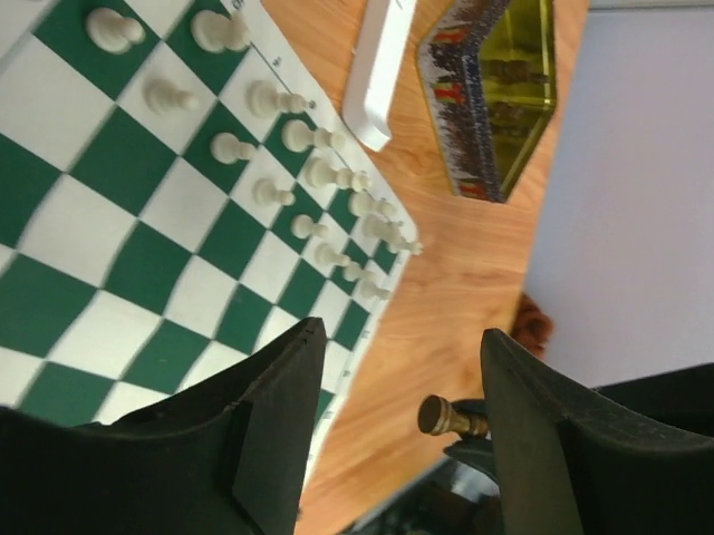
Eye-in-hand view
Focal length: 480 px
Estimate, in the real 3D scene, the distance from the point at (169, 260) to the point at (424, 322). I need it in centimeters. 31.1
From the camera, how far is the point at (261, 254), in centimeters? 30.4
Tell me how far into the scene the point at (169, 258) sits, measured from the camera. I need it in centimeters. 25.6
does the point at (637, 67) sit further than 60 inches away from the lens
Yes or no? no
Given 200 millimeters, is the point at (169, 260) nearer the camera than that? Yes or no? no
